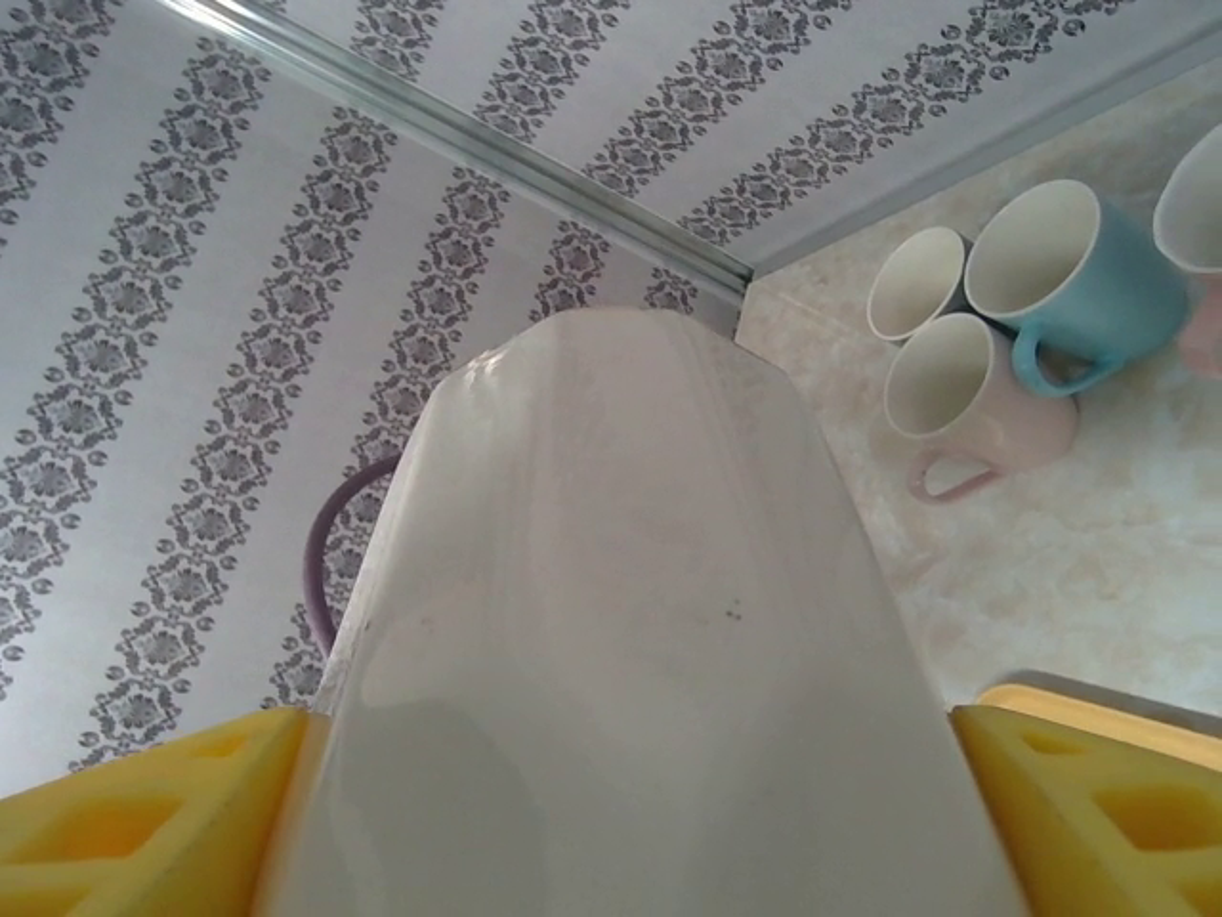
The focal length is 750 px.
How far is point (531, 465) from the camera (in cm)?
9.9
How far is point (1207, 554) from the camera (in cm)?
38.6
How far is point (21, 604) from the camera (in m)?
0.648
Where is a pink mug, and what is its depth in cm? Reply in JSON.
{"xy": [951, 367], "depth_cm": 48.3}
